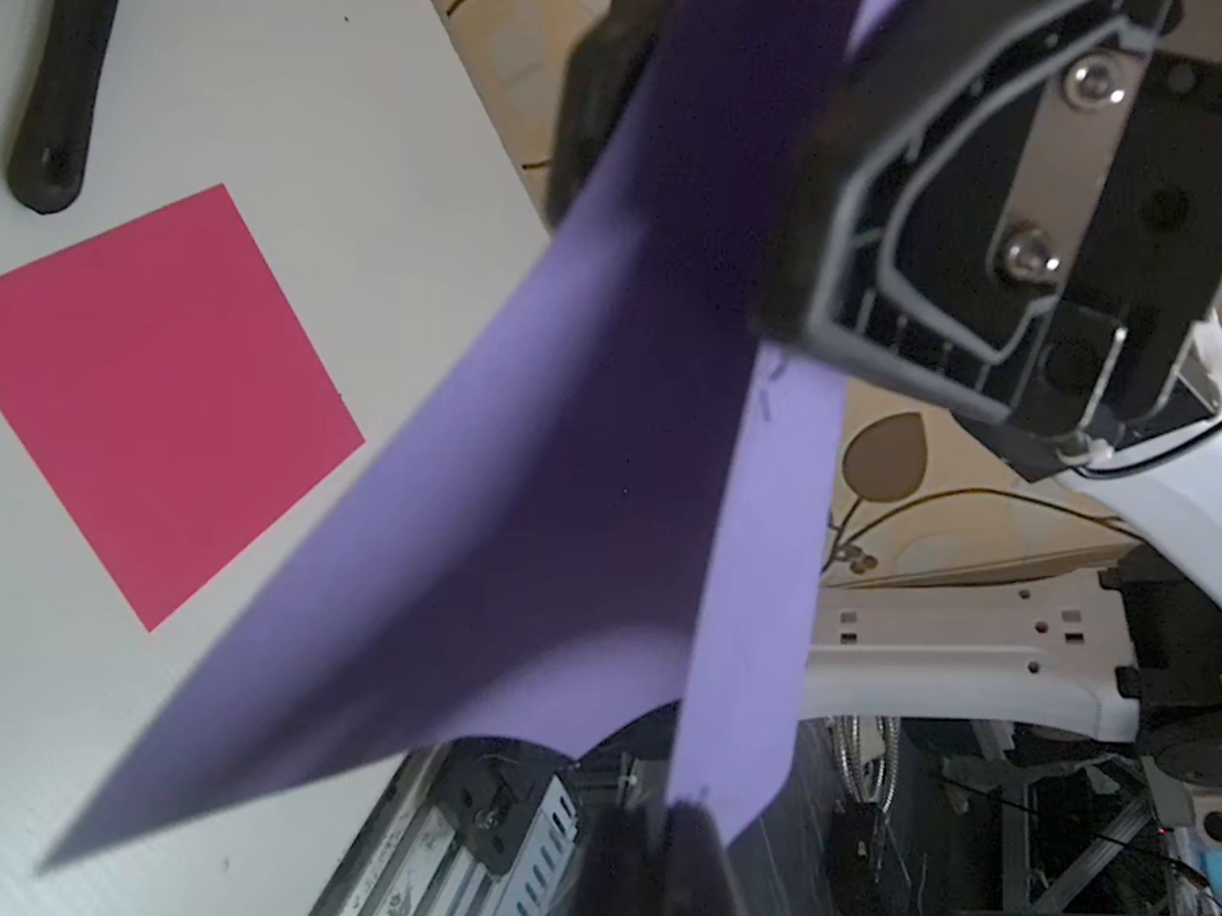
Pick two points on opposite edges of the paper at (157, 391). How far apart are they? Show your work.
Real size ≈ 13.7 cm
Edges: (39, 470), (288, 306)
Apparent size = √((288 - 39)² + (470 - 306)²) = 298 px
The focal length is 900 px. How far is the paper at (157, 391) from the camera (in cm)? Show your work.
Depth = focal length × real size / apparent size = 900 × 13.7 / 298 = 41.4 cm
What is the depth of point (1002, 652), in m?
0.425
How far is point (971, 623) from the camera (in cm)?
43.6
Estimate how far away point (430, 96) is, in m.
0.611
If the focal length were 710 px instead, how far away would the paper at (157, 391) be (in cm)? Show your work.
Depth = focal length × real size / apparent size = 710 × 13.7 / 298 = 32.6 cm
